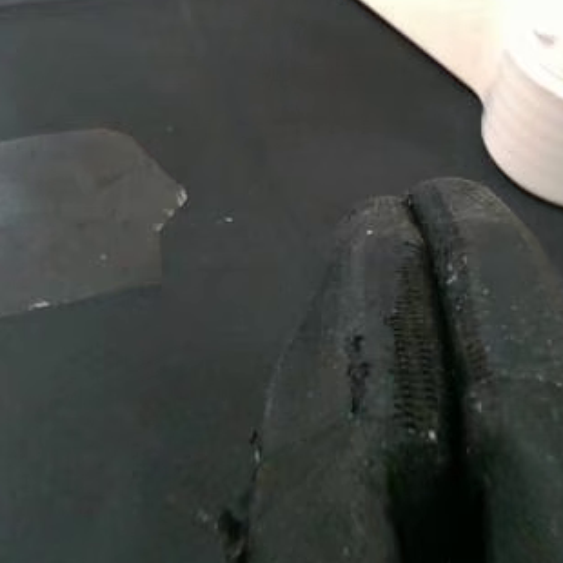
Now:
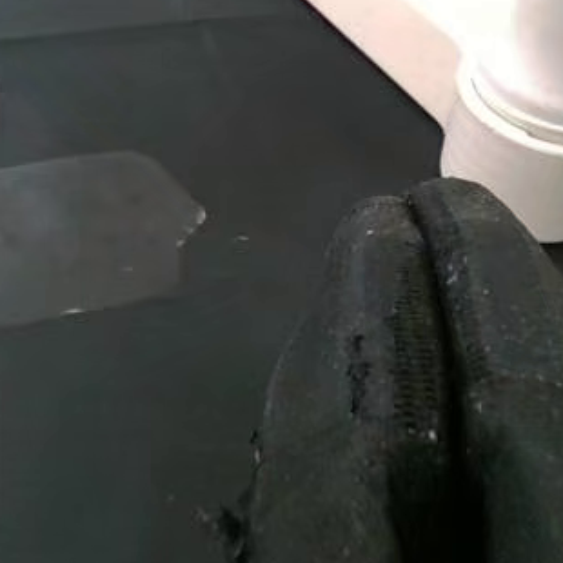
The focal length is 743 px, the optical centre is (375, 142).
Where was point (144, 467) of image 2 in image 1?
[125, 478]
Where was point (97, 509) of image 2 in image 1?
[72, 529]
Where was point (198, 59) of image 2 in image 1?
[174, 28]
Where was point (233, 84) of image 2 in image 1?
[213, 54]
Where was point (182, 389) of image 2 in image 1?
[166, 388]
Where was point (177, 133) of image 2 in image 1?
[153, 107]
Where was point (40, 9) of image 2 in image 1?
out of view
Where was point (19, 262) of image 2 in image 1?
out of view
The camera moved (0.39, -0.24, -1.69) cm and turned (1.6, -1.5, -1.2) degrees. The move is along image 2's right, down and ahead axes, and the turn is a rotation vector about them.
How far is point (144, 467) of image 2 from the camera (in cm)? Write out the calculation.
In image 1: (125, 478)
Lens distortion: small
Corrected for the turn = (125, 478) rotated by (-1.6, 1.5, 1.2) degrees = (136, 495)
Parallax in y = 495 - 467 = 28 px
Pixels from centre = 495 - 142 = 353 px
Depth = (focal length × move down - pixels from centre × move ahead) / parallax = (743 × (-0.24) - 353 × (-1.69)) / 28 = (-178.32 - (-596.57)) / 28 = 418.25 / 28 = 14.9 cm
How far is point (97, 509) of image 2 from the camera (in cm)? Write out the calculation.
In image 1: (72, 529)
Lens distortion: small
Corrected for the turn = (72, 529) rotated by (-1.6, 1.5, 1.2) degrees = (82, 545)
Parallax in y = 545 - 509 = 36 px
Pixels from centre = 545 - 142 = 403 px
Depth = (focal length × move down - pixels from centre × move ahead) / parallax = (743 × (-0.24) - 403 × (-1.69)) / 36 = (-178.32 - (-681.07)) / 36 = 502.75 / 36 = 14.0 cm
